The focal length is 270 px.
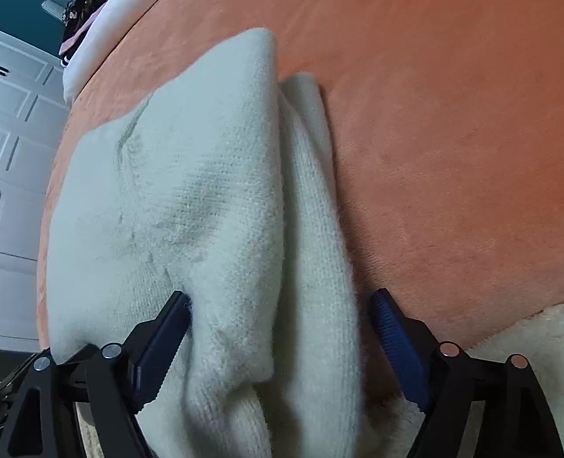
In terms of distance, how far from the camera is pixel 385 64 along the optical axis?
0.13 metres

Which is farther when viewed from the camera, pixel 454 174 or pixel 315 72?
pixel 315 72

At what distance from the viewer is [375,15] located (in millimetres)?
136

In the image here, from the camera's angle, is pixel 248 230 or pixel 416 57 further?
pixel 416 57

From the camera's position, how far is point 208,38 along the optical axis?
9.64 inches

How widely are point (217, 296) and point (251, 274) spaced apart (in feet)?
0.05

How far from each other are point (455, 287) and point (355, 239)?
0.05m

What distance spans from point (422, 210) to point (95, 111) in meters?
0.64

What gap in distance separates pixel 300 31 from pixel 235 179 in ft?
0.51

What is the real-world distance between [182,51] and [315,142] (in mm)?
268

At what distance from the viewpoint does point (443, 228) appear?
0.321 feet

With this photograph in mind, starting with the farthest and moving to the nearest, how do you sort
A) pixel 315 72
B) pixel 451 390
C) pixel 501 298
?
pixel 315 72
pixel 501 298
pixel 451 390

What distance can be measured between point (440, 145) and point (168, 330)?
0.13 metres

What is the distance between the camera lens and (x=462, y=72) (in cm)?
10.1

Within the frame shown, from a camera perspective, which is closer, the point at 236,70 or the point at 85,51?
the point at 236,70

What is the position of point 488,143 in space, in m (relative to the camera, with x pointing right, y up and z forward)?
(0.092, 0.038, 0.092)

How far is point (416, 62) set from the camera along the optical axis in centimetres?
11.6

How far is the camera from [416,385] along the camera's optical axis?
60 millimetres

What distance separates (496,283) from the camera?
81 millimetres

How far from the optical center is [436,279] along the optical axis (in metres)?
0.10

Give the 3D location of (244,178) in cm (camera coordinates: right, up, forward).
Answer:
(-1.3, 1.8, 9.4)

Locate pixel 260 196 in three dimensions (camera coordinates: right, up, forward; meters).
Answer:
(-0.007, 0.011, 0.092)

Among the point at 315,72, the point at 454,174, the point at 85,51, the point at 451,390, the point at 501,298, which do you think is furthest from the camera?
the point at 85,51
